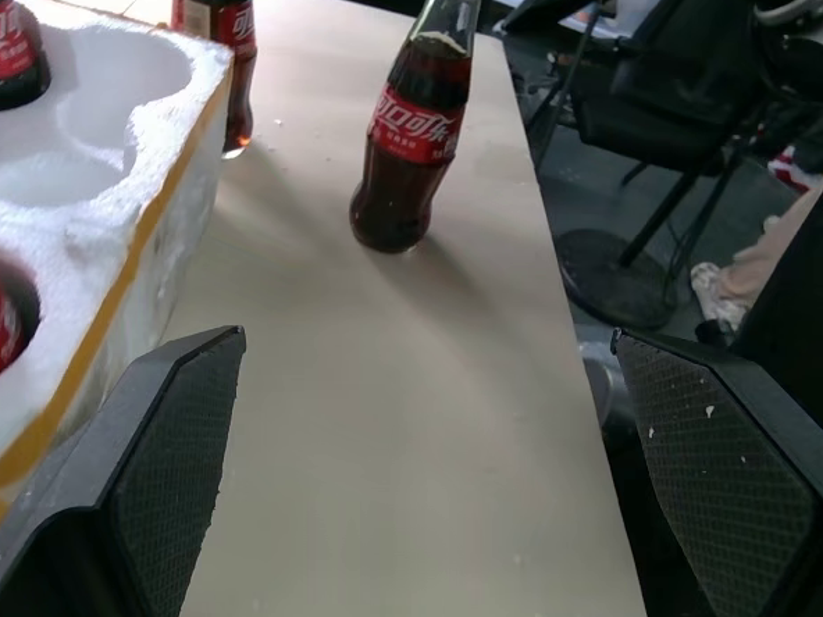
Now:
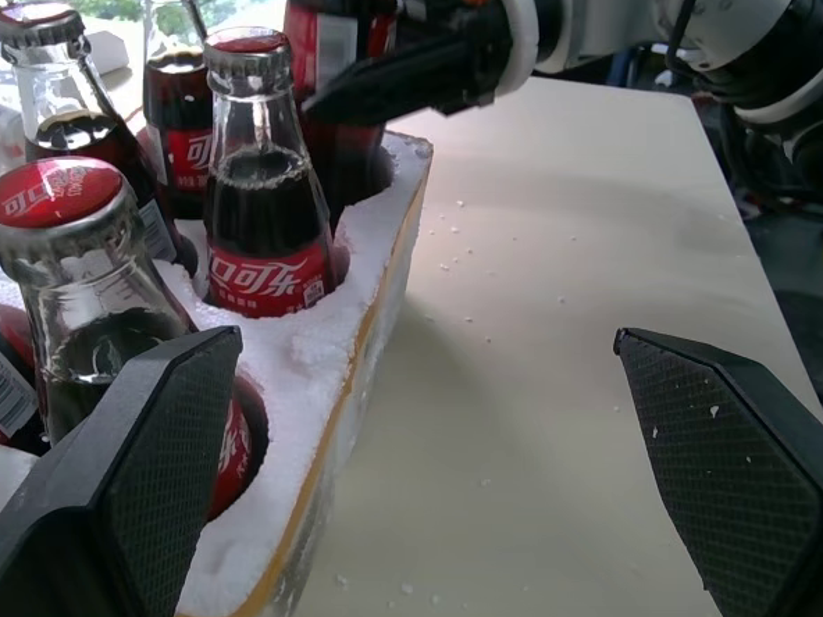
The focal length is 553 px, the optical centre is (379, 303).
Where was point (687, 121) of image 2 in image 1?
[497, 64]
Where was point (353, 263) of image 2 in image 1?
[140, 159]
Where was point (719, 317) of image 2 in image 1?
[501, 235]
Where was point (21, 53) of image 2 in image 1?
out of view
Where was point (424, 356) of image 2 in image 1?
[232, 265]
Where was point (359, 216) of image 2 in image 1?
[149, 115]
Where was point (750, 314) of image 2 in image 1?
[525, 234]
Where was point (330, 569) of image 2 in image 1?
hidden
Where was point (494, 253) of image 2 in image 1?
[307, 172]
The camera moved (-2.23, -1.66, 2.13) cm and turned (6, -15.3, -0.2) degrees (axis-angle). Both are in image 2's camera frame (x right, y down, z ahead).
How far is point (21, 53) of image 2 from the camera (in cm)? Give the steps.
In image 1: out of view, so can't triangulate
Depth by eye ≈ 18.3 cm
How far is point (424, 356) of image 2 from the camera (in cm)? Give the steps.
In image 1: (232, 265)
Lens distortion: small
With the camera's turn undone = (232, 265) rotated by (-6, 15.3, 0.2) degrees = (383, 323)
Parallax in x = 383 - 424 = -41 px
Pixels from centre = 383 - 379 = 4 px
Depth = (focal length * move right - pixels from centre * move ahead) / parallax = (553 * (-2.23) - 4 * 2.13) / (-41) = (-1233.19 - 8.52) / (-41) = -1241.71 / (-41) = 30.3 cm
